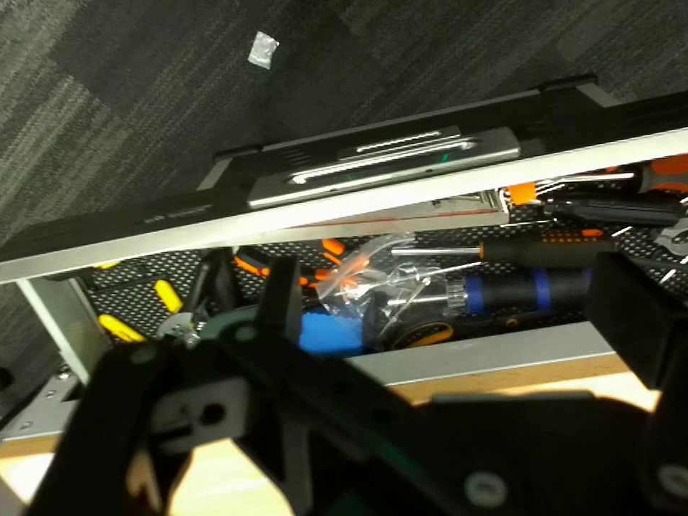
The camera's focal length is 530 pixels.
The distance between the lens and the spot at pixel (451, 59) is one hundred sixteen centimetres.
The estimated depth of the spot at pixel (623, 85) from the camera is one hundred fifteen centimetres.
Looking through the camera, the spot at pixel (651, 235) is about forty-eight centimetres away.
